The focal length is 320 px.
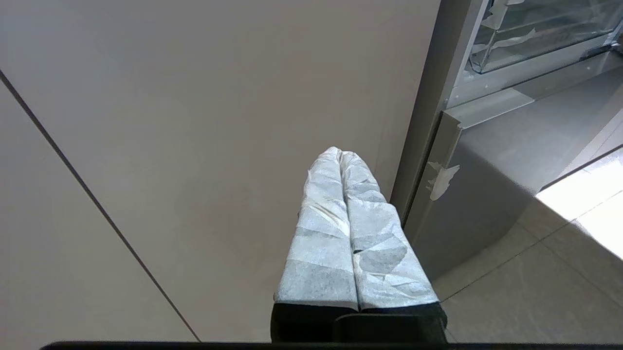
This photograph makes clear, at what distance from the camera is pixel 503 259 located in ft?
4.253

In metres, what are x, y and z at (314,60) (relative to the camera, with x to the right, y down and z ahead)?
(0.002, -0.139, 0.374)

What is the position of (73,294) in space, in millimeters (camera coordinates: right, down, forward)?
(-294, 144, 384)

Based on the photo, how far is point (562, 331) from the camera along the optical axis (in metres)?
1.111

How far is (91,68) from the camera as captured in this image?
26.0 centimetres

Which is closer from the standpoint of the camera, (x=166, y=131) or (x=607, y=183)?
(x=166, y=131)

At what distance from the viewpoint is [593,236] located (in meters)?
1.371

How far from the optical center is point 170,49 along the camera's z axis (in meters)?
0.283

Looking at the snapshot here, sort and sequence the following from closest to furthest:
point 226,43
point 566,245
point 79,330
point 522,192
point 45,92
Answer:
point 45,92, point 226,43, point 79,330, point 522,192, point 566,245

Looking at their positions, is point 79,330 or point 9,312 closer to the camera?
point 9,312

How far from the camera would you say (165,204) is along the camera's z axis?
0.379 m

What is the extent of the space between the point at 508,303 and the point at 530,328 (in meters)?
0.100

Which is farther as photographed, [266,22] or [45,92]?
[266,22]

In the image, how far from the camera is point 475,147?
67.3 cm

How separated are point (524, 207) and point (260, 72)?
117.7 centimetres

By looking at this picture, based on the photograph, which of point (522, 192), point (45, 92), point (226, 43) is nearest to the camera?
point (45, 92)

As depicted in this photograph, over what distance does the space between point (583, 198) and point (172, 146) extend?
1.862 metres

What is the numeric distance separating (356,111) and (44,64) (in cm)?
35.4

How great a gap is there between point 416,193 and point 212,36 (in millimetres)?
643

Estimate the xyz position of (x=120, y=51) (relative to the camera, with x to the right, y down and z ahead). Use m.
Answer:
(-0.162, -0.107, 0.263)

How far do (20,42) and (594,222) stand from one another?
1928 millimetres

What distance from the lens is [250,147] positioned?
0.398 m

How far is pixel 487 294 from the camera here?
1.203 meters
